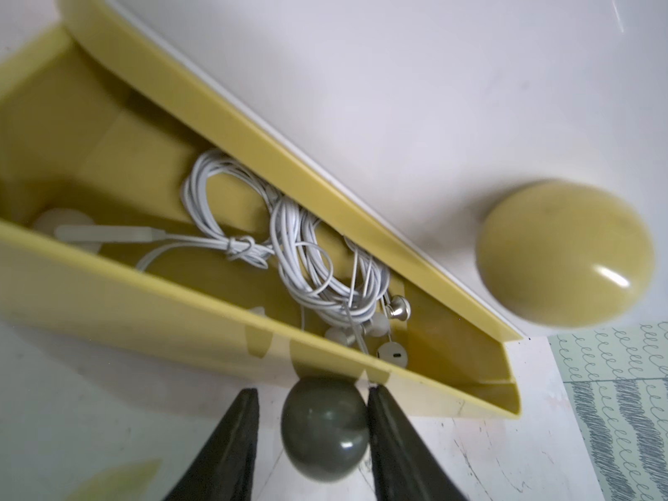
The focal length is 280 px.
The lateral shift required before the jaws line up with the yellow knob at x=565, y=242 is 4.4 centimeters to the right.
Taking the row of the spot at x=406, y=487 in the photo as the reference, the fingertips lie above it.
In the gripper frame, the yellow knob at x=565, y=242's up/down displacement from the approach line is 6.6 centimeters up.
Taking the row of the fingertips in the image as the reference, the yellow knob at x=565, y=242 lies above it.
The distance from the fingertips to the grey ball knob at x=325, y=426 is 1.9 centimeters.
